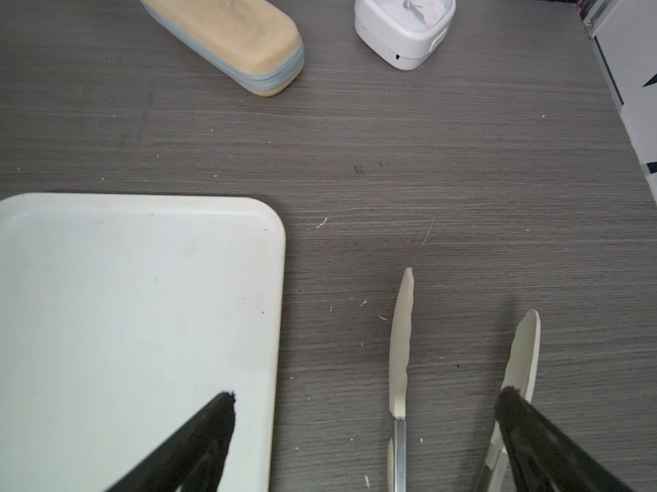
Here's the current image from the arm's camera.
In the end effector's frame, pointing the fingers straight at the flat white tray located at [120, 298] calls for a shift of 176 mm left and 31 mm down.
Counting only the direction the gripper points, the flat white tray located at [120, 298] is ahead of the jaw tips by 102 mm.
